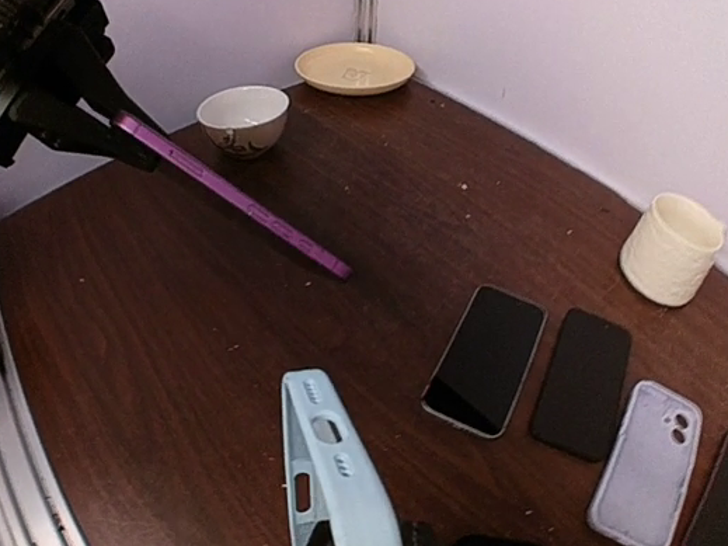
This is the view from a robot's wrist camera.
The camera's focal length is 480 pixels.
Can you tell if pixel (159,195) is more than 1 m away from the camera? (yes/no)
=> no
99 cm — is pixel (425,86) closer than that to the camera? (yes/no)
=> yes
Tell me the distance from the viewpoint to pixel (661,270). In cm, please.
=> 42.5 cm
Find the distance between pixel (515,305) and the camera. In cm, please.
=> 43.1 cm
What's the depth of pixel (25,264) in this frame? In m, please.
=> 0.457 m
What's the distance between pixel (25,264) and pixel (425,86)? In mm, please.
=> 648 mm
